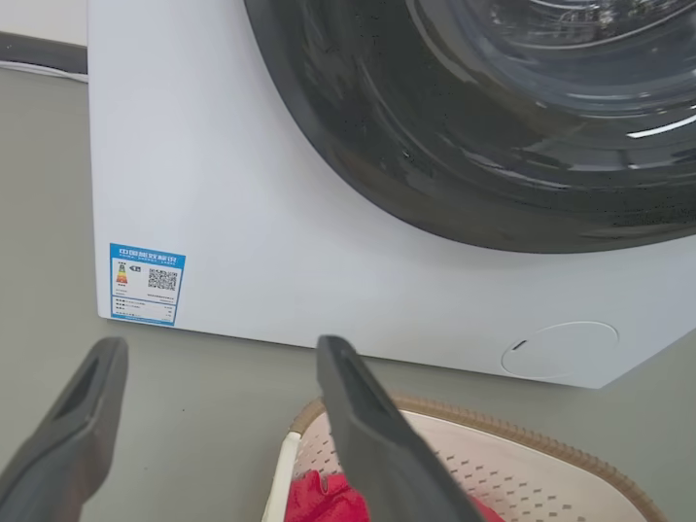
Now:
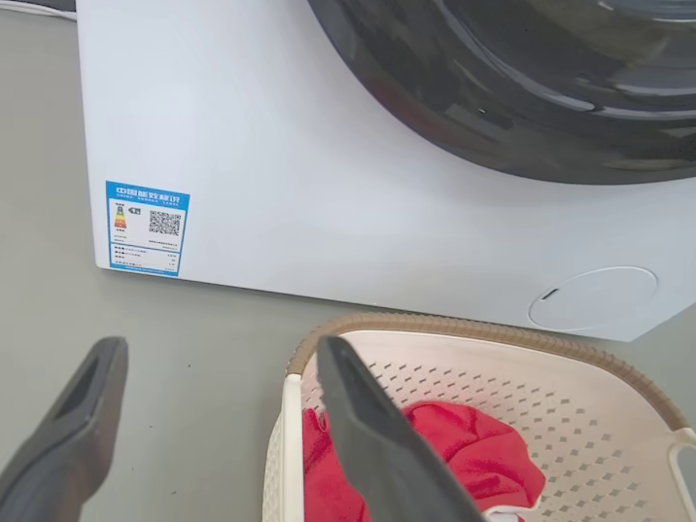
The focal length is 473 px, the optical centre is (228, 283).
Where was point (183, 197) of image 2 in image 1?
[179, 258]
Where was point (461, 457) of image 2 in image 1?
hidden
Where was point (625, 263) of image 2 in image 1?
[582, 318]
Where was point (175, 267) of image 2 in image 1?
[171, 318]
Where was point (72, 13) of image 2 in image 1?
[80, 76]
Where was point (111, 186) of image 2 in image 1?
[114, 247]
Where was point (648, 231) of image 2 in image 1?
[600, 290]
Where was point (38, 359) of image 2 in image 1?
[40, 403]
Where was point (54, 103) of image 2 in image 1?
[61, 160]
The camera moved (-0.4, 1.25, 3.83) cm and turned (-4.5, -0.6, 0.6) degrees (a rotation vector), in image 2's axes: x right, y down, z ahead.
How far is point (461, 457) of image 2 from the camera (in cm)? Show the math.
Match in image 1: hidden, so can't triangulate
Depth by eye ≈ 33.6 cm
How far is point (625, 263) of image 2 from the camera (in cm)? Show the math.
Match in image 1: (582, 318)
Lens distortion: too large to triangulate
Depth by eye ≈ 40.3 cm
